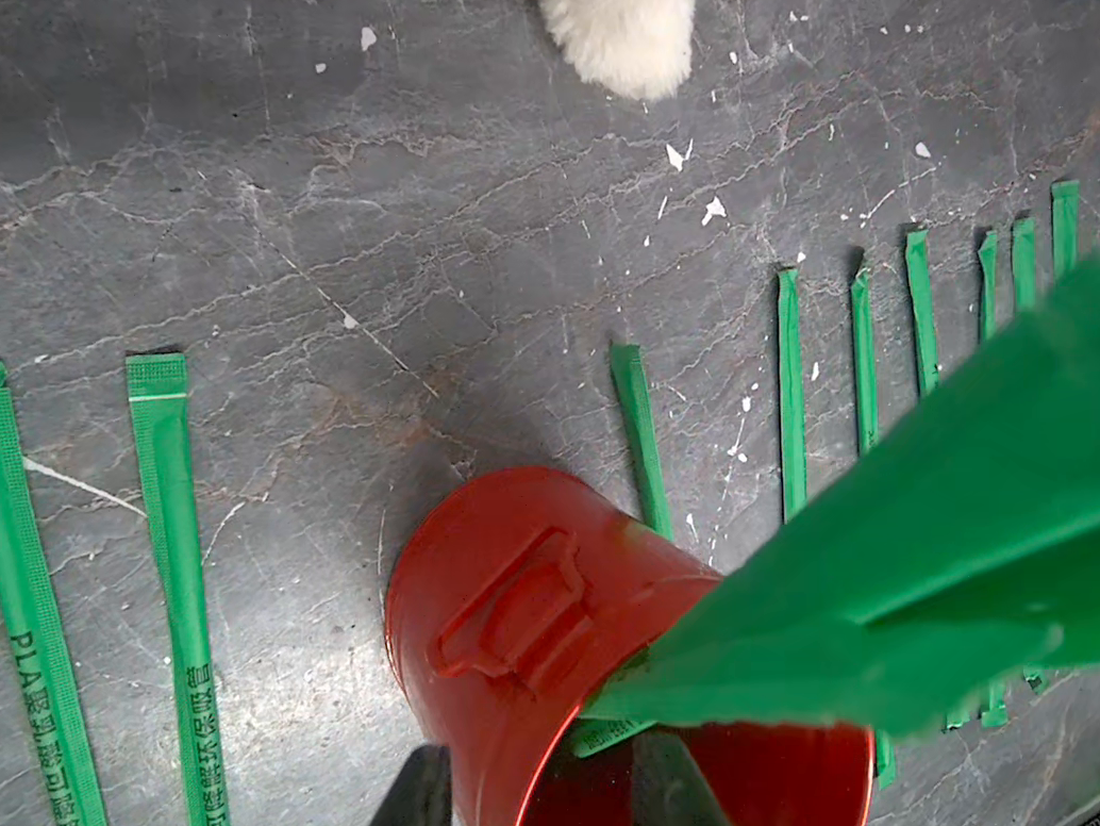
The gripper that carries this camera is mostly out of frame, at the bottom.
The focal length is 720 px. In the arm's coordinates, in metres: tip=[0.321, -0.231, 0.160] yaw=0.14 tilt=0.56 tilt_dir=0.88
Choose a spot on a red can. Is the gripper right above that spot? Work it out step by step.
Red can: pixel (500, 660)
Going straight down, the gripper lands at: (354, 515)
Gap right in the picture: about 0.015 m
Gap up in the picture: about -0.010 m
Picture right, in the arm's axes = (cos(yaw), sin(yaw)) = (cos(0.14), sin(0.14)) = (0.990, 0.140)
Picture up, in the arm's axes = (-sin(yaw), cos(yaw)) = (-0.140, 0.990)
Move = gap right * picture right + gap up * picture up = 0.015 * (0.990, 0.140) + (-0.010) * (-0.140, 0.990) = (0.016, -0.008) m
Target = tip + move = (0.321, -0.231) + (0.016, -0.008) = (0.337, -0.239) m
Distance to move = sqrt(0.016^2 + (-0.008)^2) = 0.018 m
Lined up (within 0.02 m)? 0.018 < 0.02, so yes
